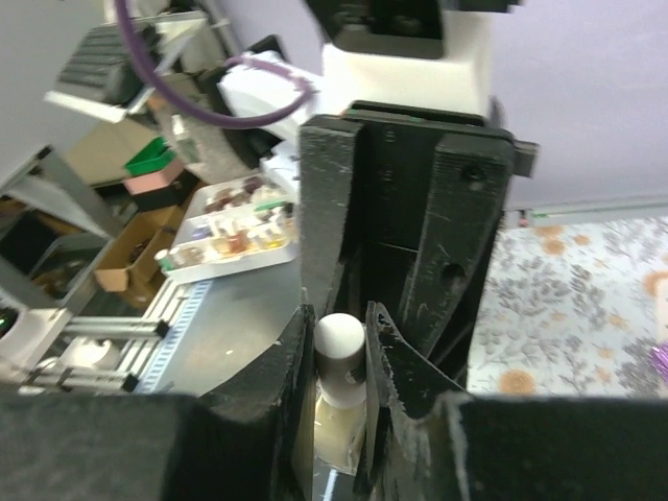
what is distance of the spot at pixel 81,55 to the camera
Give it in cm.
Approximately 83.8 cm.
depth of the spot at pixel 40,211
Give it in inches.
Estimated at 99.7 in.
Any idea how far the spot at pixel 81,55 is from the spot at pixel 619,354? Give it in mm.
Straight line: 980 mm.
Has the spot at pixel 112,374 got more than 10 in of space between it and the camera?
Yes
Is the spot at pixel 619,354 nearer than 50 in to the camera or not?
Yes
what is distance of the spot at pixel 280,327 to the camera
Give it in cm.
The depth is 71.2 cm.
